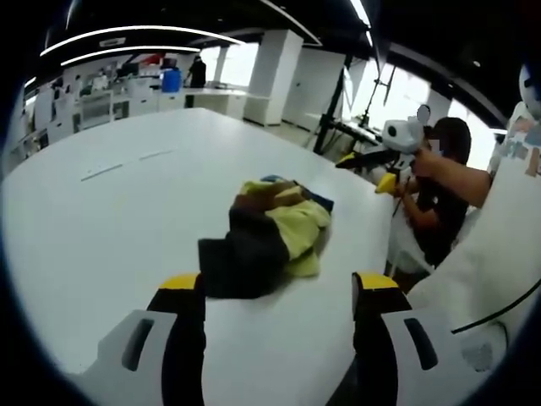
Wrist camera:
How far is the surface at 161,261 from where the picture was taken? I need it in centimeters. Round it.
18
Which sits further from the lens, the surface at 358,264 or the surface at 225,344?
surface at 358,264
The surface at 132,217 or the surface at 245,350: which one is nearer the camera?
surface at 245,350
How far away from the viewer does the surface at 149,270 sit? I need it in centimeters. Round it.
16
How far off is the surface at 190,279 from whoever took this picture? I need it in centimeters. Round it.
9
